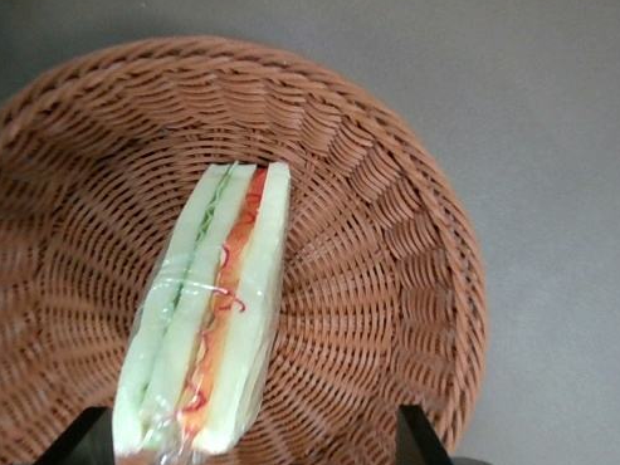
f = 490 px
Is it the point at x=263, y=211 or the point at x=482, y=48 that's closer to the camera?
point at x=263, y=211

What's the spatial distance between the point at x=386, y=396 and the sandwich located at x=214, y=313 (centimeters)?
13.8

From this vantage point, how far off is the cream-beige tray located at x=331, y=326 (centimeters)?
Not found.

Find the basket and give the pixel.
x=25, y=200

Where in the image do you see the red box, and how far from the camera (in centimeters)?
Red box not found.

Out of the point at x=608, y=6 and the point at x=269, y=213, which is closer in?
point at x=269, y=213

